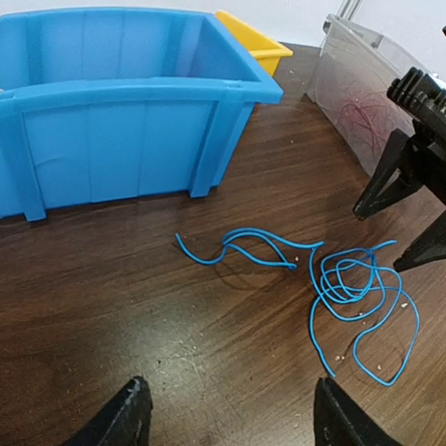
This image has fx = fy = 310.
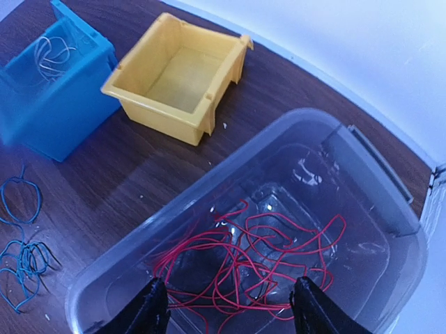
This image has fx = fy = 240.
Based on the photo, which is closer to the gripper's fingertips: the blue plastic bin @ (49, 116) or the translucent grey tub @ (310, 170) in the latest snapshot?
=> The translucent grey tub.
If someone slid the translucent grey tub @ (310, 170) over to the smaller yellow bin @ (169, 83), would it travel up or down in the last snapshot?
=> Up.
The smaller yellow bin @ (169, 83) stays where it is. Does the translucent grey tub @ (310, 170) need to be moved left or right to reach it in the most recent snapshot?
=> Left.
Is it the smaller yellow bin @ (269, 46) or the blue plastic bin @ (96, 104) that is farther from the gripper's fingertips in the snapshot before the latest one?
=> The smaller yellow bin.
